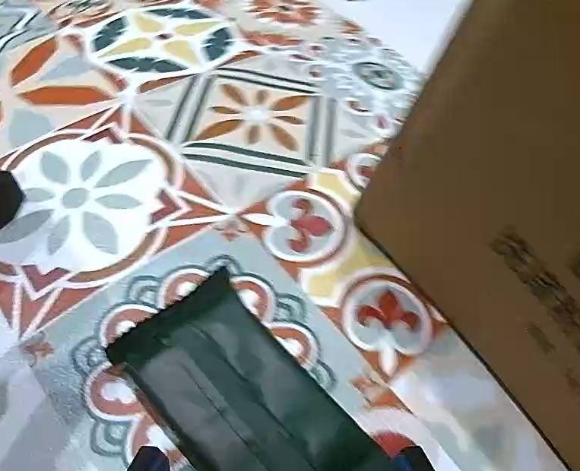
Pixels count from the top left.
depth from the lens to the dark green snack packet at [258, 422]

Around 13.8 cm.

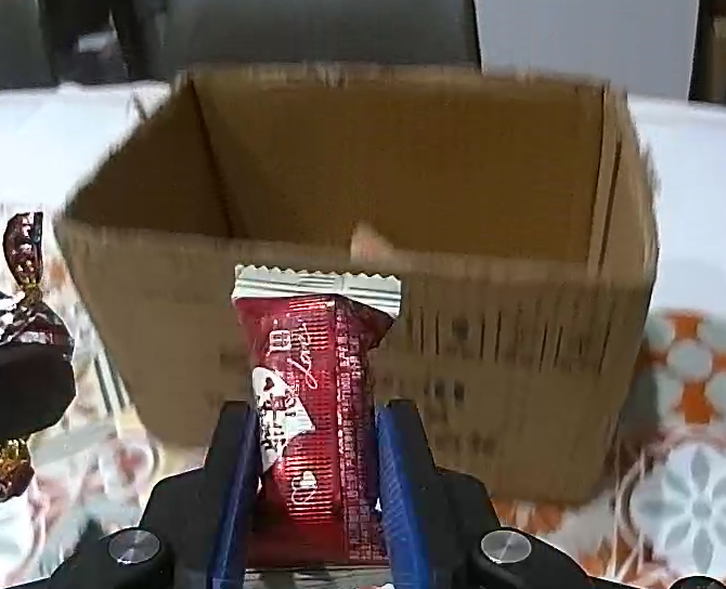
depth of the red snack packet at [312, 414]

Around 11.4 cm.

